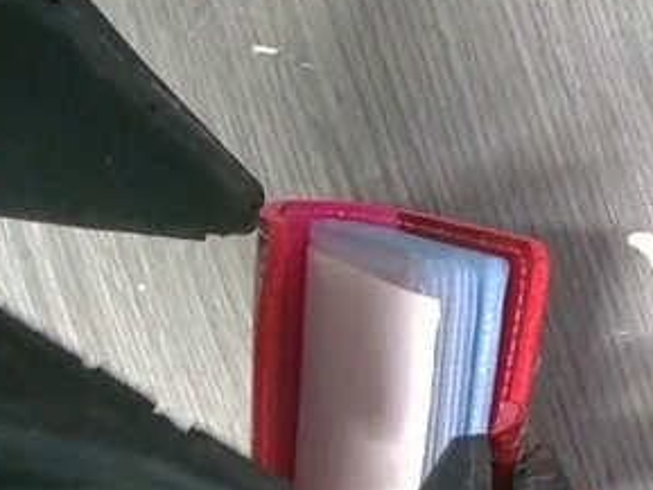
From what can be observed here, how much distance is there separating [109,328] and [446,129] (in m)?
0.11

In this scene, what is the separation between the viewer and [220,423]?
0.869ft

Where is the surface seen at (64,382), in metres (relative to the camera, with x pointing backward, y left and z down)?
(-0.127, 0.031, 0.017)

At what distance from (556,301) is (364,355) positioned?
0.05 meters

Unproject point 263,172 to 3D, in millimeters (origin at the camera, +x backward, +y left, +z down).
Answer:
(-253, 14, -17)

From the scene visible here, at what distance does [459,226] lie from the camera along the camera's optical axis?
0.651 ft

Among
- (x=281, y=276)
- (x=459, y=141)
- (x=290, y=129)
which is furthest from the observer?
(x=290, y=129)

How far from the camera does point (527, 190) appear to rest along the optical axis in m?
0.22

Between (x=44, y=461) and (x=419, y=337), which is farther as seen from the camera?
(x=419, y=337)

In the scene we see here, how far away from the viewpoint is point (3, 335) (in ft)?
0.40

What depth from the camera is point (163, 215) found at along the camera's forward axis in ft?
0.70

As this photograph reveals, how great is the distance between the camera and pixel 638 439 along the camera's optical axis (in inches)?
8.22

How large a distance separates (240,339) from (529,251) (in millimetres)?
102

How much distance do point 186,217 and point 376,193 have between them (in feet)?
0.16

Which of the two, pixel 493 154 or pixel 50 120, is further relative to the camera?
pixel 493 154

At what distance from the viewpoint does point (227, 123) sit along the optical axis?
0.26m

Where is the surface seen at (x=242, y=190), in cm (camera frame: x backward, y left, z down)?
(-21.2, 1.6, -1.1)

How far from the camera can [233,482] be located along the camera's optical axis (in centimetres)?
14.6

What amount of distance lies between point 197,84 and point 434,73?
0.212ft

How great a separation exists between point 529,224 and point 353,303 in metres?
0.05

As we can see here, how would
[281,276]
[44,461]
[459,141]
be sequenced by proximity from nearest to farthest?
[44,461]
[281,276]
[459,141]

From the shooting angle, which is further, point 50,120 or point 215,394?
point 215,394

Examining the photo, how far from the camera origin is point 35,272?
292 millimetres
